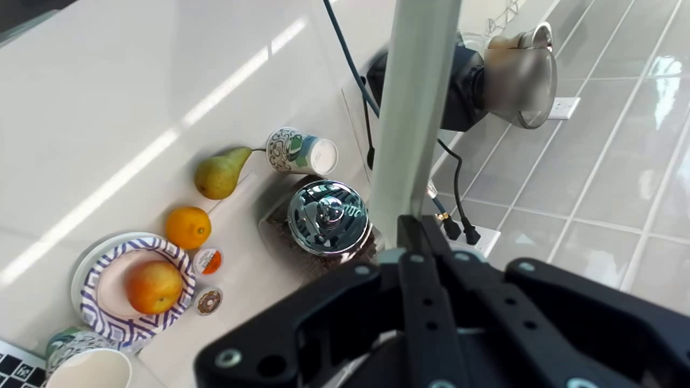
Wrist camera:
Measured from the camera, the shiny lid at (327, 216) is 62.3 centimetres away.
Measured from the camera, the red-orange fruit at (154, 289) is 56.3 centimetres away.
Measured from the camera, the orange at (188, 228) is 59.0 centimetres away.
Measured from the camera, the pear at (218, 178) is 60.2 centimetres away.
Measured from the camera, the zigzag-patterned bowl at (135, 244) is 55.9 centimetres away.
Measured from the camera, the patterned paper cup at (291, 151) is 67.3 centimetres away.
